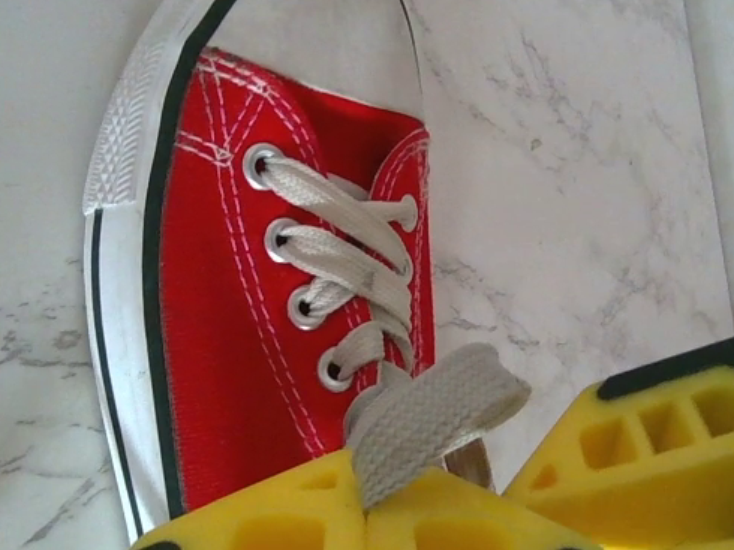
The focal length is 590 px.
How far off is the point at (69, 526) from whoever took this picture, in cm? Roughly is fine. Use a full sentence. In camera coordinates, the point at (69, 526) has a depth of 12 centimeters.
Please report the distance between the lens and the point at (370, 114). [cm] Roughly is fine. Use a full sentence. The distance between the lens and the point at (370, 114) is 15 centimeters.
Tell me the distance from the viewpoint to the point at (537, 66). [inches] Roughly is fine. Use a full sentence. The camera sees the point at (537, 66) at a depth of 13 inches.
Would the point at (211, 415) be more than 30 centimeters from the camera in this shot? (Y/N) N
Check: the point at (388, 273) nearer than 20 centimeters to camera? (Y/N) Y
